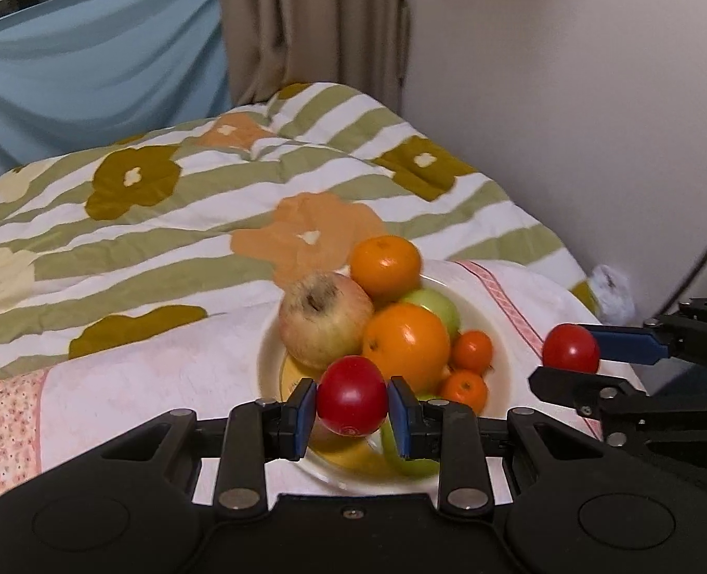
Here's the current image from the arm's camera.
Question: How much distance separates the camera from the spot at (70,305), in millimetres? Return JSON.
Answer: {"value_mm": 571}

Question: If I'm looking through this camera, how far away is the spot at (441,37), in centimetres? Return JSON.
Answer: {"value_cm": 103.1}

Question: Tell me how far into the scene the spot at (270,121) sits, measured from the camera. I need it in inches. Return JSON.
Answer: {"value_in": 42.5}

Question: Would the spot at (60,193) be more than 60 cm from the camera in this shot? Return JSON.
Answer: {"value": true}

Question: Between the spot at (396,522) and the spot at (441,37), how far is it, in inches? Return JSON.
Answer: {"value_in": 51.8}

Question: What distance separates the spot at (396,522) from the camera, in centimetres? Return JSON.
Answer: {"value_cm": 5.6}

